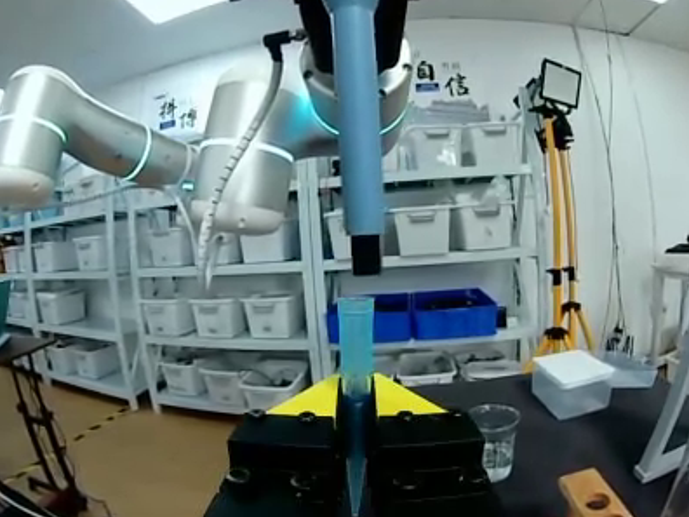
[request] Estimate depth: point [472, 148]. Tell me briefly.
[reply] Estimated at 1.75 meters.
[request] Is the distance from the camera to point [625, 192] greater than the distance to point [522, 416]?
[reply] Yes
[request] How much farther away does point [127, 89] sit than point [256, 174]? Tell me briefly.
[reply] 2.27 meters farther.
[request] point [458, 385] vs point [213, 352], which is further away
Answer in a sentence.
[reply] Point [213, 352] is the farther one.
